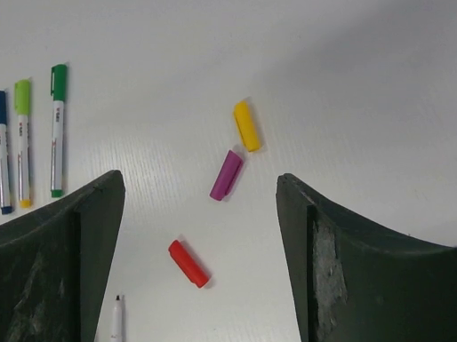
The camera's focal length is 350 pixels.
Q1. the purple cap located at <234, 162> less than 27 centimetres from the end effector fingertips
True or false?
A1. true

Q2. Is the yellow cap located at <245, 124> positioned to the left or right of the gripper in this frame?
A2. right

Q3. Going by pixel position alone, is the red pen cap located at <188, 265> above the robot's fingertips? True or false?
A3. false

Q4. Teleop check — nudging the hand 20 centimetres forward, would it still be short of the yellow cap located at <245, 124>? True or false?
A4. false

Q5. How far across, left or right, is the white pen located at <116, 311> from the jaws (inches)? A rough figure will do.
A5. 3 inches to the left

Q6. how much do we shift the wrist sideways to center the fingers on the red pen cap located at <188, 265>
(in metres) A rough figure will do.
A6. 0.02 metres to the left

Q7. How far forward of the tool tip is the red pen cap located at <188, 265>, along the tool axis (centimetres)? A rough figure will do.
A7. 2 centimetres

